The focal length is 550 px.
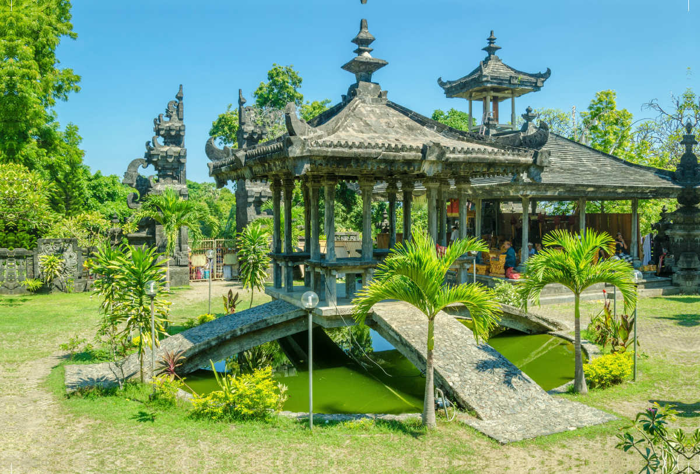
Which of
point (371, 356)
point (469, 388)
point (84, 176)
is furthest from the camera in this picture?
point (84, 176)

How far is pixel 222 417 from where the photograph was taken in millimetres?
7355

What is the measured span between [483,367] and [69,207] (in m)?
27.3

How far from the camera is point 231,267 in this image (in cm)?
2333

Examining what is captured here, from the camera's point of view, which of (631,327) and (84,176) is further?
(84,176)

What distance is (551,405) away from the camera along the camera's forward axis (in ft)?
25.4

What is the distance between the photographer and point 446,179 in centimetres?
1270

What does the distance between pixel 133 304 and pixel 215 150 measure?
16.8 feet

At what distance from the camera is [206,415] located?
7418 mm

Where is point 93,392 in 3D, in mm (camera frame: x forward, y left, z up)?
(8320, 3907, -2359)

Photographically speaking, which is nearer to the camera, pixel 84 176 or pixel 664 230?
pixel 664 230

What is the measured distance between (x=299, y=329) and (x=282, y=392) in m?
3.13

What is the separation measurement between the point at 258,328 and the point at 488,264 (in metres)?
10.0

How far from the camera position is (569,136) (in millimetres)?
32625

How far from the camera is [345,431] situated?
6973mm

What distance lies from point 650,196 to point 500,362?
14.1 metres

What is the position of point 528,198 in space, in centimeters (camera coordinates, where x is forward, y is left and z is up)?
(1747, -571, 123)

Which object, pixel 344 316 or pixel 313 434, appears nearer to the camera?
pixel 313 434

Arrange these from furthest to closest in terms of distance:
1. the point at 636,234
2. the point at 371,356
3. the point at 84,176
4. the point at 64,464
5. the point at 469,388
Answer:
the point at 84,176 → the point at 636,234 → the point at 371,356 → the point at 469,388 → the point at 64,464

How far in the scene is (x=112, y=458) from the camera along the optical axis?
6191mm

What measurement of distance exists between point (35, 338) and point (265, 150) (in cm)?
659

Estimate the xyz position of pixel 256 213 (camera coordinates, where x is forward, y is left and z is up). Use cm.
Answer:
(2553, 437, 109)

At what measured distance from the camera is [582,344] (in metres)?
10.9
